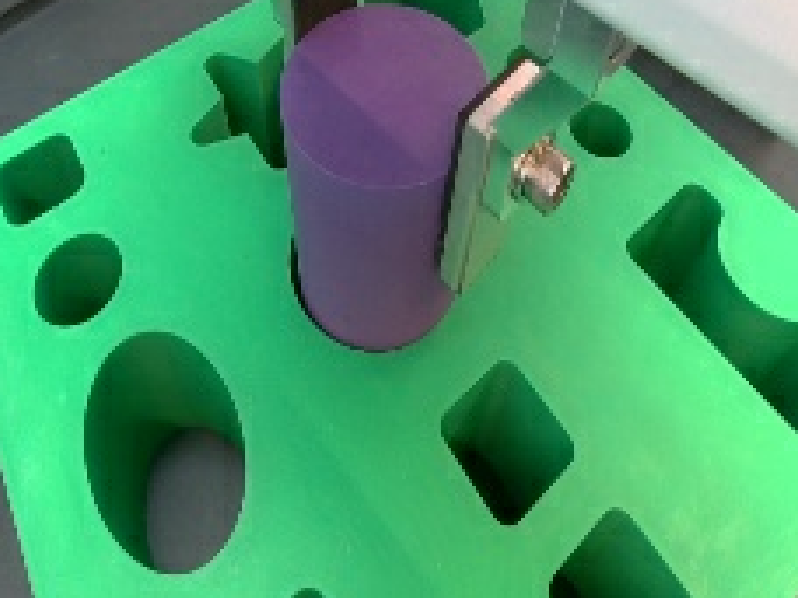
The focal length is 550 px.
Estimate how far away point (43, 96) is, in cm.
27.8
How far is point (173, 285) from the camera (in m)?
0.165
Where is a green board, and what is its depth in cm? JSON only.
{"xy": [582, 498], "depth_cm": 13.6}
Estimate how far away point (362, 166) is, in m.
0.117
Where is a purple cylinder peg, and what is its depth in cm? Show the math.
Pixel: (376, 99)
Endpoints: (287, 162), (446, 188)
Apparent span = √((446 - 287)² + (188 - 162)²) = 161 px
True span ≈ 3.7 cm
Depth = focal length · true span / apparent span = 550 · 3.7 / 161 = 12.6 cm
